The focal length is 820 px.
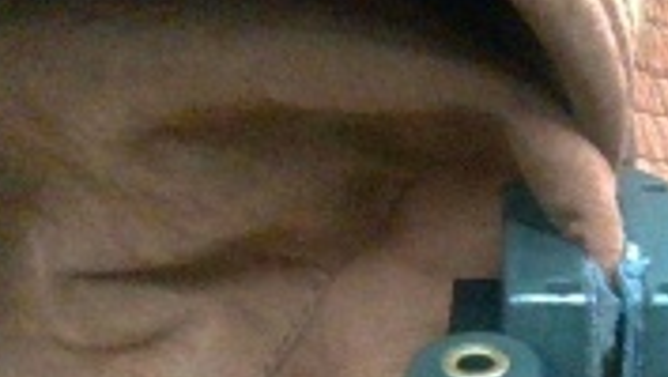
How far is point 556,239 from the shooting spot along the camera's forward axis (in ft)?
0.290

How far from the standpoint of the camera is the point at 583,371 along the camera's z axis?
78mm

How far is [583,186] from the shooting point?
88mm

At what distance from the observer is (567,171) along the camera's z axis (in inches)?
3.49

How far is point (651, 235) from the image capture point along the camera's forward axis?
0.289ft

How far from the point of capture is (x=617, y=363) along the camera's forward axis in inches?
3.17

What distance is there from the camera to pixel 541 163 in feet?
0.297

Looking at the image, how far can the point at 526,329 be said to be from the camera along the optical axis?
0.079m
